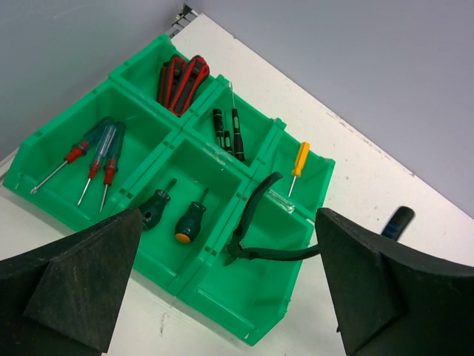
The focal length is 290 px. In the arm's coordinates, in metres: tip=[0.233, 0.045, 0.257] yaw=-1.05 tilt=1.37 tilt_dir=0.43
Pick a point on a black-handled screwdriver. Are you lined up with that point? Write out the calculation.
Black-handled screwdriver: at (235, 122)
Spot straight below the gripper: (153, 277)
Offset right in the picture ≈ 0.106 m
Offset up in the picture ≈ 0.264 m
Picture right, in the arm's axes = (cos(yaw), sin(yaw)) = (cos(-1.05), sin(-1.05)) = (0.498, -0.867)
Picture up, in the arm's axes = (-sin(yaw), cos(yaw)) = (0.867, 0.498)
Move = offset right × picture right + offset up × picture up = 0.106 × (0.498, -0.867) + 0.264 × (0.867, 0.498) = (0.282, 0.040) m
Goal = tip + move = (0.233, 0.045) + (0.282, 0.040) = (0.515, 0.085) m
Distance to move = √(0.282² + 0.040²) = 0.285 m
Lined up (within 0.02 m)? 0.285 ≥ 0.02, so no
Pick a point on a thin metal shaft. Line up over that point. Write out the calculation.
Thin metal shaft: at (35, 188)
Spot straight below the gripper: (153, 277)
Offset right in the picture ≈ -0.142 m
Offset up in the picture ≈ 0.082 m
Picture right, in the arm's axes = (cos(yaw), sin(yaw)) = (cos(-1.05), sin(-1.05)) = (0.498, -0.867)
Picture up, in the arm's axes = (-sin(yaw), cos(yaw)) = (0.867, 0.498)
Move = offset right × picture right + offset up × picture up = -0.142 × (0.498, -0.867) + 0.082 × (0.867, 0.498) = (0.000, 0.164) m
Goal = tip + move = (0.233, 0.045) + (0.000, 0.164) = (0.233, 0.209) m
Distance to move = √(0.000² + 0.164²) = 0.164 m
Lined up before the move (within 0.02 m)? 0.164 ≥ 0.02, so no
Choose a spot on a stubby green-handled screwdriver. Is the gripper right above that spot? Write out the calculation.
Stubby green-handled screwdriver: at (187, 229)
Spot straight below the gripper: (153, 277)
Offset right in the picture ≈ 0.036 m
Offset up in the picture ≈ 0.065 m
Picture right, in the arm's axes = (cos(yaw), sin(yaw)) = (cos(-1.05), sin(-1.05)) = (0.498, -0.867)
Picture up, in the arm's axes = (-sin(yaw), cos(yaw)) = (0.867, 0.498)
Move = offset right × picture right + offset up × picture up = 0.036 × (0.498, -0.867) + 0.065 × (0.867, 0.498) = (0.074, 0.001) m
Goal = tip + move = (0.233, 0.045) + (0.074, 0.001) = (0.307, 0.046) m
Distance to move = √(0.074² + 0.001²) = 0.074 m
Lined up (within 0.02 m)? 0.074 ≥ 0.02, so no
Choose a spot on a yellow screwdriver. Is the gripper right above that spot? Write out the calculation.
Yellow screwdriver: at (304, 151)
Spot straight below the gripper: (153, 277)
Offset right in the picture ≈ 0.233 m
Offset up in the picture ≈ 0.228 m
Picture right, in the arm's axes = (cos(yaw), sin(yaw)) = (cos(-1.05), sin(-1.05)) = (0.498, -0.867)
Picture up, in the arm's axes = (-sin(yaw), cos(yaw)) = (0.867, 0.498)
Move = offset right × picture right + offset up × picture up = 0.233 × (0.498, -0.867) + 0.228 × (0.867, 0.498) = (0.314, -0.088) m
Goal = tip + move = (0.233, 0.045) + (0.314, -0.088) = (0.547, -0.043) m
Distance to move = √(0.314² + (-0.088)²) = 0.326 m
Lined up (within 0.02 m)? 0.326 ≥ 0.02, so no
